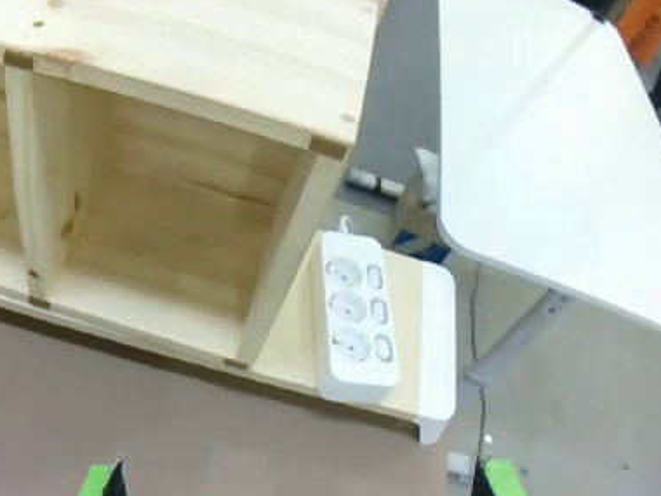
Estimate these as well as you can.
the power strip located at 357,308 camera depth	60.0cm.
the point at 63,70 camera distance	33.4cm.
Euclidean distance the point at 637,7 to the power strip located at 357,308	313.8cm.
